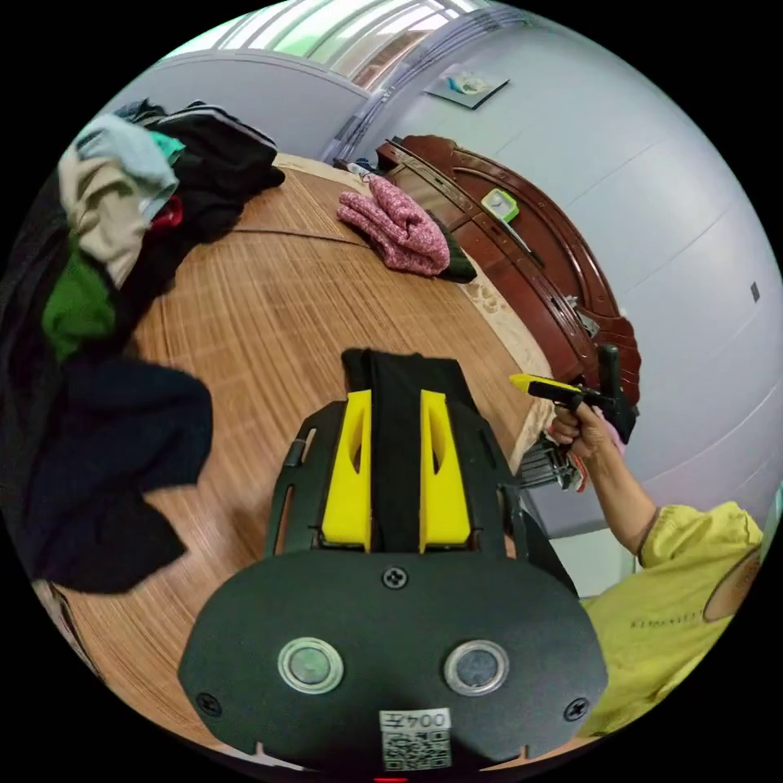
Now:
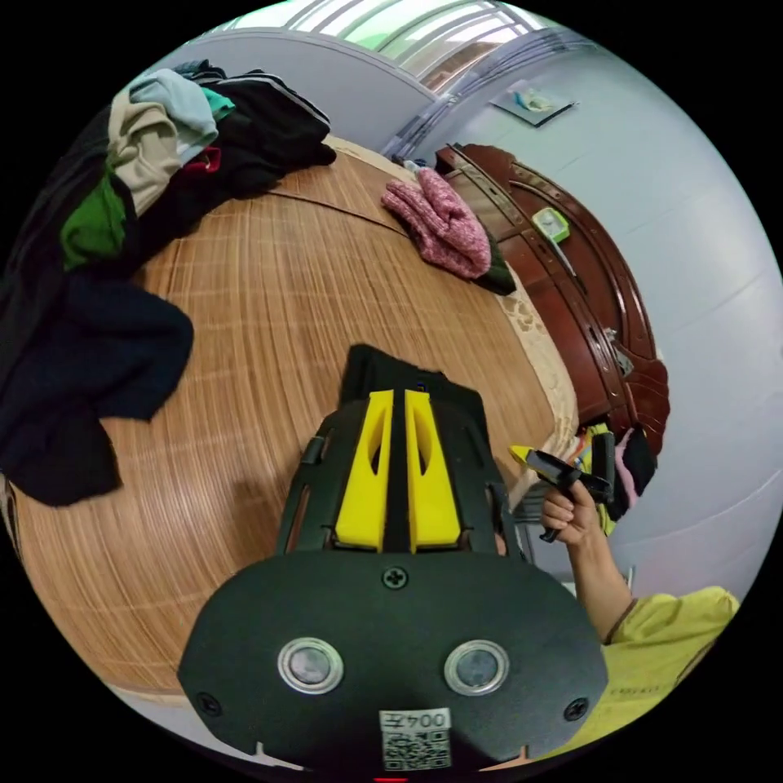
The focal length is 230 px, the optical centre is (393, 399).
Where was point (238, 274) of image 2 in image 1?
[231, 324]
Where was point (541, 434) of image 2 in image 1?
[523, 406]
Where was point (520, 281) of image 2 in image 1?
[479, 266]
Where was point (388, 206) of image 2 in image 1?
[345, 220]
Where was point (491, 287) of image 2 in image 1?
[453, 278]
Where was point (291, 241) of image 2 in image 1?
[268, 278]
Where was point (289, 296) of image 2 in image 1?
[284, 336]
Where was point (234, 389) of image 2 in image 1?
[263, 436]
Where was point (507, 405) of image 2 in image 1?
[489, 388]
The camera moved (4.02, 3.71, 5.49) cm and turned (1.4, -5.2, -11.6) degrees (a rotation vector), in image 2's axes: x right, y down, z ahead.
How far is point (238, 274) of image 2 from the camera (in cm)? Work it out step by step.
Match in image 1: (231, 324)
Lens distortion: too large to triangulate
Depth by eye ≈ 30.2 cm
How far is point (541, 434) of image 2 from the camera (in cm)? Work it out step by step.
Match in image 1: (523, 406)
Lens distortion: too large to triangulate
Depth by eye ≈ 79.7 cm
